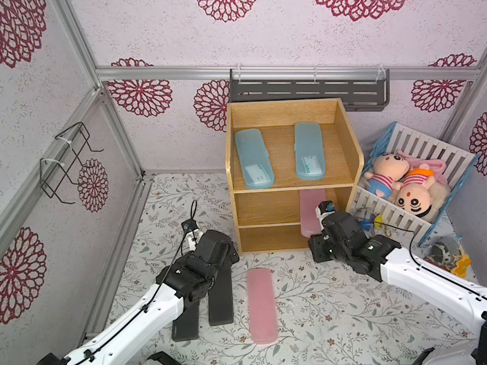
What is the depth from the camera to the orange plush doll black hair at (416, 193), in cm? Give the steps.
Physical size: about 14.4 cm
Opposite edges: (400, 208), (433, 178)
Size in pixels = sqrt((433 - 400)^2 + (208 - 178)^2) = 45 px
Focal length: about 310 px
Depth = focal length * physical size / size in pixels = 310 * 14.4 / 45 = 99.2 cm
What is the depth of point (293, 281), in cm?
94.1
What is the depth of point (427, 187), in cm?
99.9
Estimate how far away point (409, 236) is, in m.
1.039
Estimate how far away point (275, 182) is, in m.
0.766
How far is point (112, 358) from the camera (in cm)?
43.5
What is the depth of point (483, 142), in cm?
98.5
